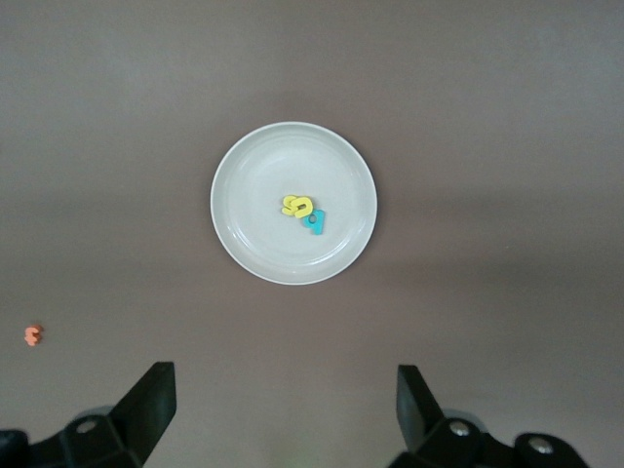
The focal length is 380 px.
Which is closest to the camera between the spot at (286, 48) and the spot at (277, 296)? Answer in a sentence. I'd say the spot at (286, 48).
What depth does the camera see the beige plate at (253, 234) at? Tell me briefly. About 483 mm.
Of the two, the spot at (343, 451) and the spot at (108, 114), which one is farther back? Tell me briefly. The spot at (343, 451).
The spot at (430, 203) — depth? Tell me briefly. 466 mm or so.
